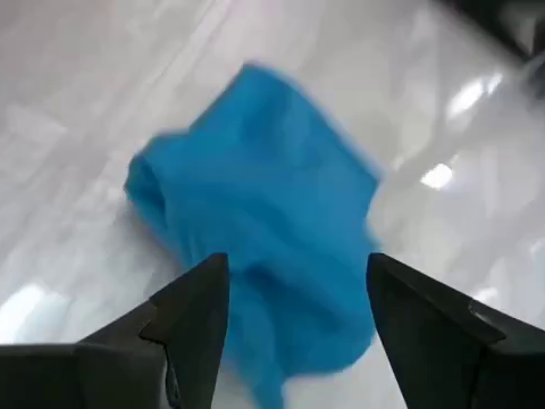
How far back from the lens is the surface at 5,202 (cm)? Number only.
20.6
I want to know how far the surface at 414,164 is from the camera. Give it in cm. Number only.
42.2
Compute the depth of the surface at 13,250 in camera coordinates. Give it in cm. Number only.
19.9
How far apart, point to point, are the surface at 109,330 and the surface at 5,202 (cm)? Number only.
19.2
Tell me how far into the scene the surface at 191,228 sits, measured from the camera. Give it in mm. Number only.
200
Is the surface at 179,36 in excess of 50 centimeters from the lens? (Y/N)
N
